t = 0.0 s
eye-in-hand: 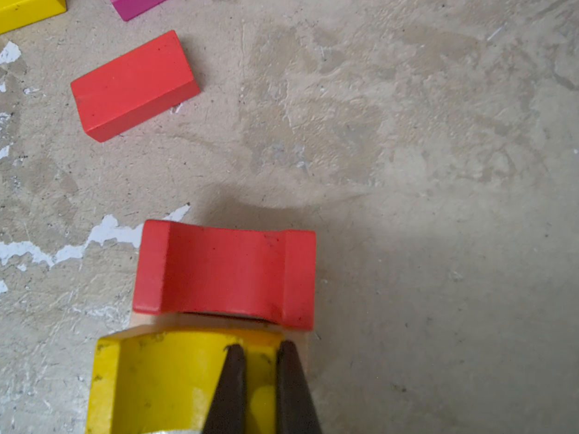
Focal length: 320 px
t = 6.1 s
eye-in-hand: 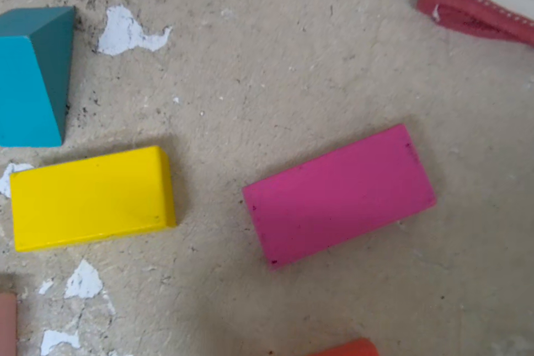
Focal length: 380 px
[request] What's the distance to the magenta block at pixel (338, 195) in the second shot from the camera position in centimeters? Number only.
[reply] 12.8
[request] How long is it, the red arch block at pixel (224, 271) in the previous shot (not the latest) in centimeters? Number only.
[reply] 6.1
